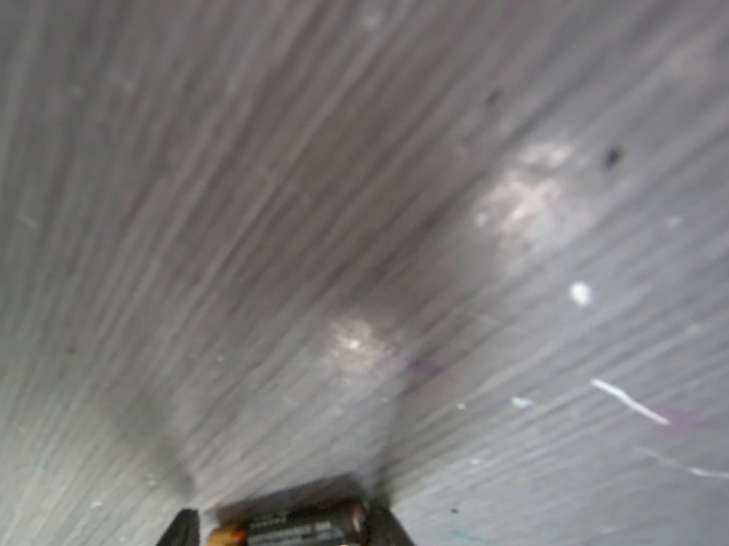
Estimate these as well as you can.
<question>depth of the battery seen at (284, 536) relative to the point at (273, 172), how much more</question>
<answer>roughly 41 mm</answer>
<question>Is it the point at (164, 224) or the point at (576, 486) that's farther from the camera?</question>
<answer>the point at (576, 486)</answer>
<question>Camera-to-point at (165, 280) range?</question>
<answer>roughly 55 mm</answer>
<question>How far does the camera sit from the point at (28, 391)?</question>
<answer>roughly 68 mm</answer>
<question>From the viewpoint of this shot, is the point at (678, 421) under 30 mm away?</question>
<answer>nope</answer>
<question>Estimate the distance between the camera and the point at (651, 63).</question>
<answer>roughly 45 mm</answer>
